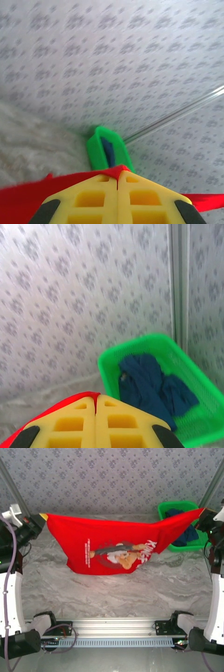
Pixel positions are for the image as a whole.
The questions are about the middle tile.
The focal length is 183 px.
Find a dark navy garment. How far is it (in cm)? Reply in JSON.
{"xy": [153, 387], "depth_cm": 54.3}
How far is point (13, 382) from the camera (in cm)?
73.1
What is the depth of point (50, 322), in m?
0.595
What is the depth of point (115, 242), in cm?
47.8
